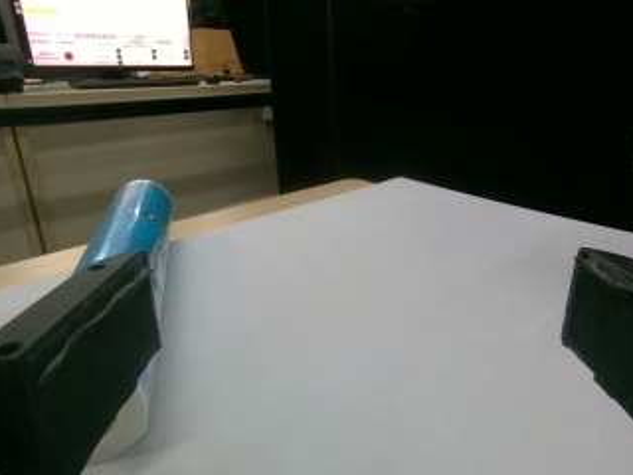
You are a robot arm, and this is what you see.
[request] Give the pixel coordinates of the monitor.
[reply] (105, 32)
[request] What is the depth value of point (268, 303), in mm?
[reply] 338
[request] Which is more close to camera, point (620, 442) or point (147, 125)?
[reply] point (620, 442)
